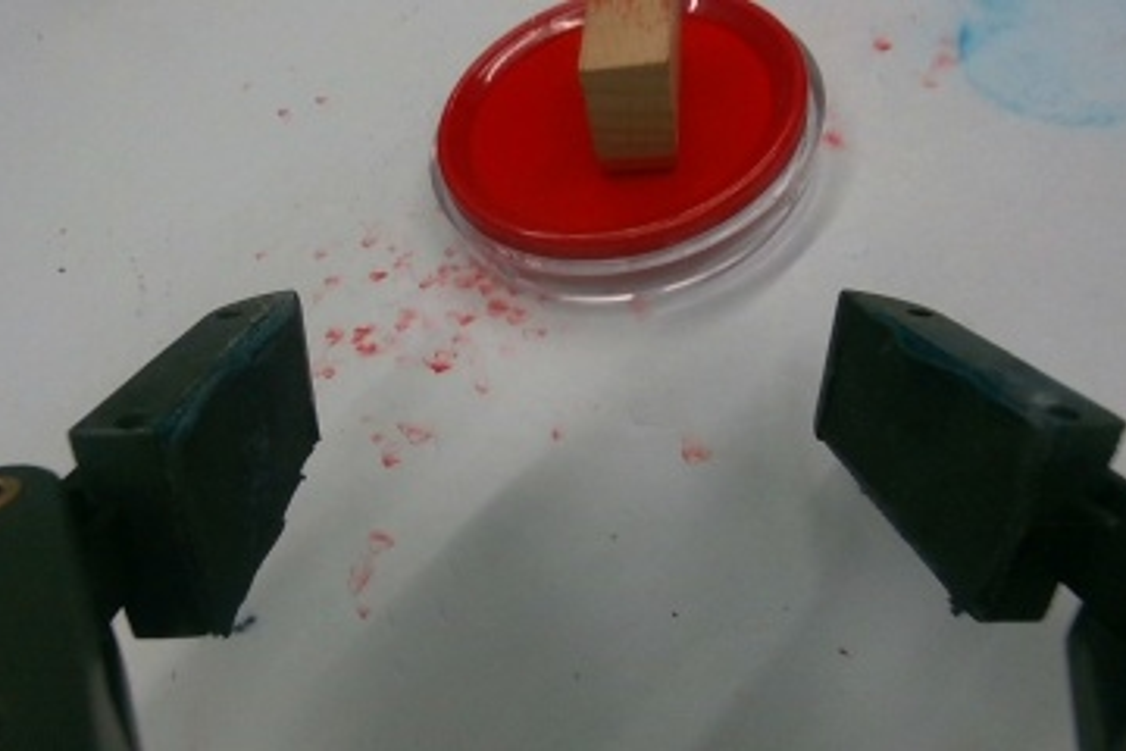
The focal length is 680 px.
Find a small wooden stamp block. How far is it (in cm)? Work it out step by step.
Pixel: (633, 79)
Opposite edges: (583, 84), (677, 84)
Apparent size = 677 - 583 = 94 px
Real size ~ 1.5 cm
Depth = focal length * real size / apparent size = 680 * 1.5 / 94 = 10.9 cm
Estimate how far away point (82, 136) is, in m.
0.22
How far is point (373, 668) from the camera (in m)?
0.11
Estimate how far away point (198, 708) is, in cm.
11.3
